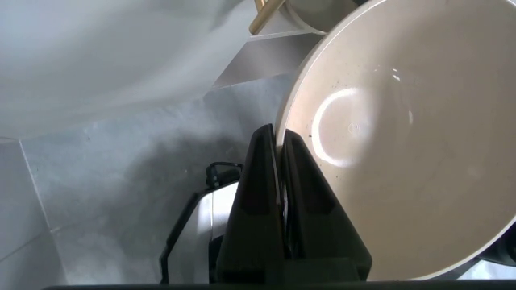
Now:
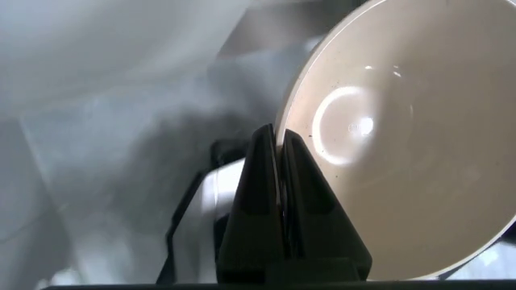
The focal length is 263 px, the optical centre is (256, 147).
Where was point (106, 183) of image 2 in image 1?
[101, 205]
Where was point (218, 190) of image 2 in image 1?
[214, 211]
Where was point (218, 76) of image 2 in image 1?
[213, 101]
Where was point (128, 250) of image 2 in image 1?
[120, 275]
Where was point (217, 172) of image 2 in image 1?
[212, 193]
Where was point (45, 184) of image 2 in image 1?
[39, 206]
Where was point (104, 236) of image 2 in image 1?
[96, 260]
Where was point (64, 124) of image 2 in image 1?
[62, 146]
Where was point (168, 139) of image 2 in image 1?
[164, 162]
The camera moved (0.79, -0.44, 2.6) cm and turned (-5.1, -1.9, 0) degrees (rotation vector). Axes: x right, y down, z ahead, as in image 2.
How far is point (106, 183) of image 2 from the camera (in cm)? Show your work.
Match in image 1: (101, 205)
Lens distortion: small
With the camera's turn undone = (101, 205) rotated by (5.1, 1.9, 0) degrees = (115, 180)
Parallax in x = 115 - 106 = 9 px, too small to triangulate
Estimated depth: about 67.8 cm
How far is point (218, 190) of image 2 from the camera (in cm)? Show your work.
Match in image 1: (214, 211)
Lens distortion: small
With the camera's turn undone = (214, 211) rotated by (5.1, 1.9, 0) degrees = (224, 186)
Parallax in x = 224 - 218 = 6 px, too small to triangulate
Estimated depth: about 55.3 cm
